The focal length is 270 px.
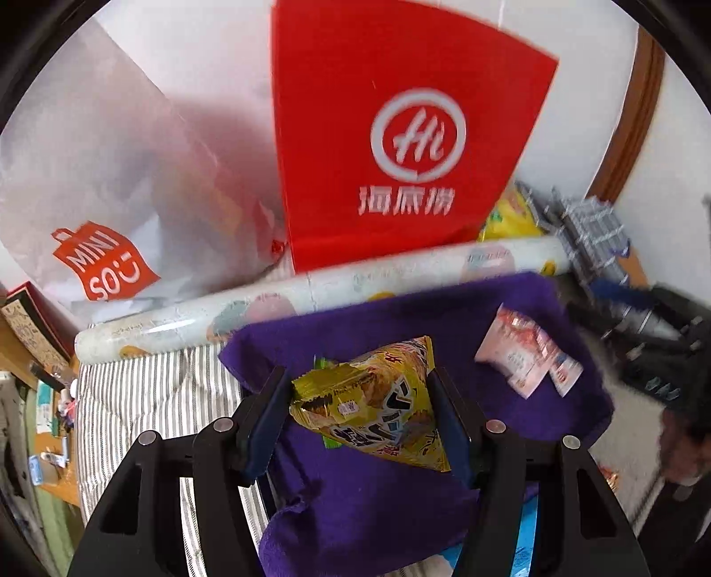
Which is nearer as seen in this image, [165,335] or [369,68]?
[369,68]

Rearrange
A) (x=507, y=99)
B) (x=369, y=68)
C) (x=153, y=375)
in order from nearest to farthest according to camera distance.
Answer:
(x=369, y=68)
(x=507, y=99)
(x=153, y=375)

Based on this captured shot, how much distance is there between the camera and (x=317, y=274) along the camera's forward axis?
23.5 centimetres

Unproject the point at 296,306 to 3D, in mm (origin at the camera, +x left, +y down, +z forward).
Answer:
(52, 4, 221)

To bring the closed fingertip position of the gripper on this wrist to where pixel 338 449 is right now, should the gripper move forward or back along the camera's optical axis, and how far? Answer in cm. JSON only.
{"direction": "forward", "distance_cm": 5.9}

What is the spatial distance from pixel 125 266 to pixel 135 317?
57mm

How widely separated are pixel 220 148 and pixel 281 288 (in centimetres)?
18.4

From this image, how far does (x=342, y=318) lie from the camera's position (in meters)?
0.231

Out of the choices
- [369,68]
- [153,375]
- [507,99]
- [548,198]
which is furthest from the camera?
[548,198]

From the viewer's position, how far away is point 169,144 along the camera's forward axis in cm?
13.1

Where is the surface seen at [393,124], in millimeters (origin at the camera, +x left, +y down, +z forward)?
(-26, -135, 175)

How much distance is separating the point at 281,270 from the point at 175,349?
0.144 meters

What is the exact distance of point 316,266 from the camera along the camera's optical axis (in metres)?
0.286

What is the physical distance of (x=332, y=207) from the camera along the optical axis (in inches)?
9.09

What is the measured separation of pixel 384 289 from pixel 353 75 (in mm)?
176

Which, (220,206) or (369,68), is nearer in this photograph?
(369,68)

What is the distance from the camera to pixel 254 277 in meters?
0.271

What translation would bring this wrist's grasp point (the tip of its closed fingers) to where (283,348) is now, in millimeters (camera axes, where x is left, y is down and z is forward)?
(63, 4, 90)

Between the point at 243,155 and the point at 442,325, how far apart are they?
0.935ft

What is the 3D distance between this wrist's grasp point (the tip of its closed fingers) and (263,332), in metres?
0.112

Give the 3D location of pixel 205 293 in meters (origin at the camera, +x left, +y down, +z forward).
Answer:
(0.139, -0.008, 0.219)

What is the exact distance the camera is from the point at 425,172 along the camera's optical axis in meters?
0.218

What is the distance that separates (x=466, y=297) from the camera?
262 mm

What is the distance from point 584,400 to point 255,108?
18.43 inches

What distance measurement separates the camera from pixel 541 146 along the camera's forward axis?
334 mm

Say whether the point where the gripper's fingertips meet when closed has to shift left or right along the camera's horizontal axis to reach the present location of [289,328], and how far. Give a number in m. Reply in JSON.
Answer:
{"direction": "left", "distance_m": 0.057}

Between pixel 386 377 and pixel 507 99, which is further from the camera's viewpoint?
pixel 507 99
